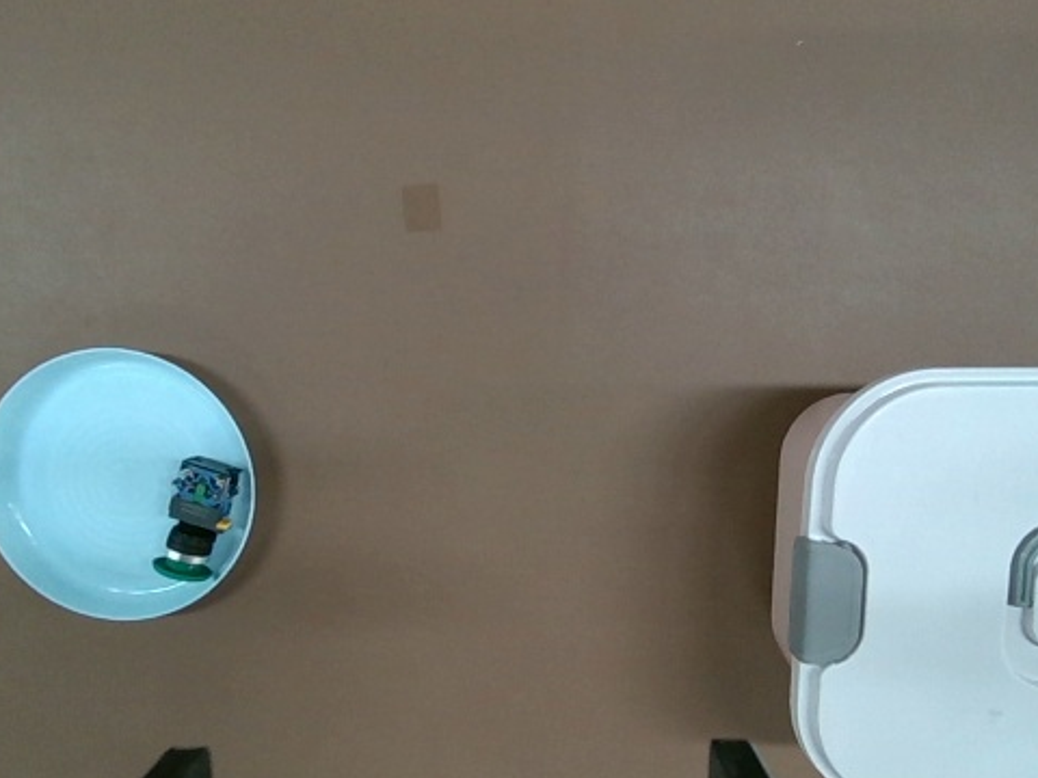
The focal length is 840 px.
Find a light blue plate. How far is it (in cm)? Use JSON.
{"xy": [87, 441], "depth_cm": 56.8}
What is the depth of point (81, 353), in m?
0.539
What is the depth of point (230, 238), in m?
0.551
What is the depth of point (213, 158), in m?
0.543
